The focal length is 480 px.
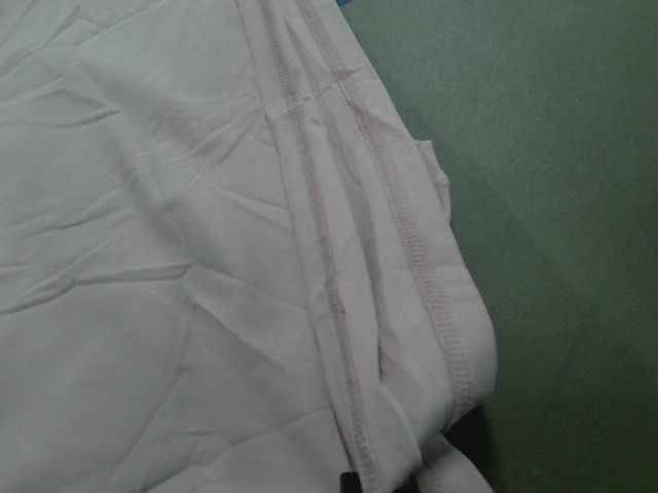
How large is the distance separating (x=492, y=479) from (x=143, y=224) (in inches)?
8.13

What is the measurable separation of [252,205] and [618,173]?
6.66 inches

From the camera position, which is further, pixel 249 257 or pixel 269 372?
pixel 249 257

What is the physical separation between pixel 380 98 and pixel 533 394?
0.148m

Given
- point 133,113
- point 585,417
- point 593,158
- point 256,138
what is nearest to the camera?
point 585,417

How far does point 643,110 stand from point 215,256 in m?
0.208

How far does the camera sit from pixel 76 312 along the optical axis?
0.250 metres

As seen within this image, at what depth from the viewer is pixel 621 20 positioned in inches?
8.81

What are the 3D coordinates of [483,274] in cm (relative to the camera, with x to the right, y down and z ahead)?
(6.7, 1.3, 20.7)

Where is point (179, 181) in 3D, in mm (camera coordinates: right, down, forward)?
(-82, -35, 259)

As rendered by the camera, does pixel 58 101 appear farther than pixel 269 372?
Yes

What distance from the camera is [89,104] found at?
11.58 inches

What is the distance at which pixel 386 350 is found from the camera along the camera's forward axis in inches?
6.80

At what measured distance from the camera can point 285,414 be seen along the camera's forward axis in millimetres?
200

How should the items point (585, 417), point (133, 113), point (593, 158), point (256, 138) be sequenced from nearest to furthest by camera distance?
point (585, 417) < point (593, 158) < point (256, 138) < point (133, 113)

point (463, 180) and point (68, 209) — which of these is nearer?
point (463, 180)

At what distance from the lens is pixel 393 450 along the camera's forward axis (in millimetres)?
156

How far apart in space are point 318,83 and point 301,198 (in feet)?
0.215

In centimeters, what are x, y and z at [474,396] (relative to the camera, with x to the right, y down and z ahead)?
(5.0, 5.3, 16.6)

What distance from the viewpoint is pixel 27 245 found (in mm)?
273

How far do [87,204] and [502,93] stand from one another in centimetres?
23.0

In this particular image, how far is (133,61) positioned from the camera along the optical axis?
0.970 feet

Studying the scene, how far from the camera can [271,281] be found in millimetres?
224
